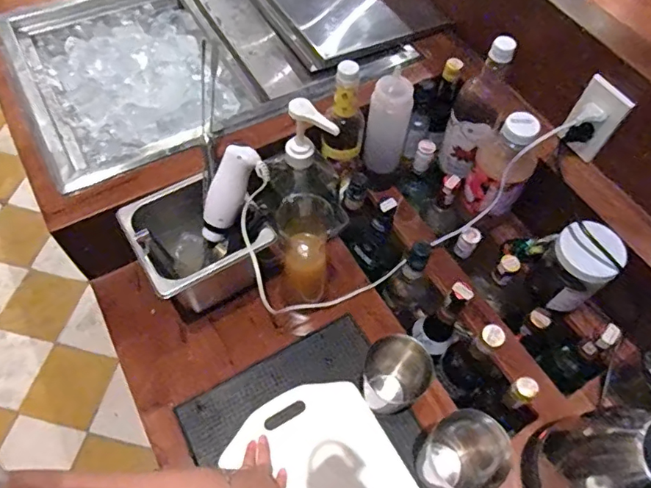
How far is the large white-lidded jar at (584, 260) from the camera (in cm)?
71.7
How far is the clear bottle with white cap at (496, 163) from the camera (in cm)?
75.6
